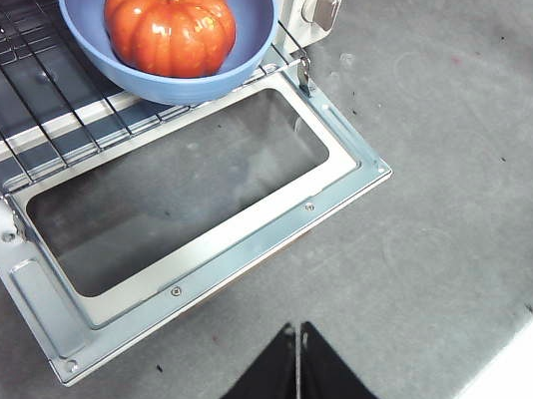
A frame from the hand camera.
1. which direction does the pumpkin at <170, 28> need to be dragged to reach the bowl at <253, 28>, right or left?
Right
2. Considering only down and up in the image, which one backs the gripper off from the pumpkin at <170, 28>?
Down
